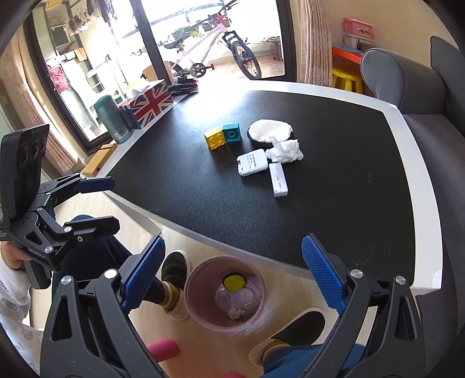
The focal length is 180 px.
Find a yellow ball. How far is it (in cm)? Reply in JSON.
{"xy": [234, 283], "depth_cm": 54.8}
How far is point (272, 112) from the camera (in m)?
0.38
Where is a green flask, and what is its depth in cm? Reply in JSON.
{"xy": [113, 119], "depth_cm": 40.7}
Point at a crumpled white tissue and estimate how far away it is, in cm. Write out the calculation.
Pixel: (286, 151)
Endpoints: (283, 163), (285, 140)
Size in pixels = sqrt((285 - 283)^2 + (163 - 140)^2) = 23 px
Actual size: about 3.5 cm
Depth = focal length * actual size / size in pixels = 180 * 3.5 / 23 = 27.4 cm
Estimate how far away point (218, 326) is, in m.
0.36
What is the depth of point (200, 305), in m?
0.44
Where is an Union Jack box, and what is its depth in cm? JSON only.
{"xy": [147, 102], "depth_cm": 46.3}
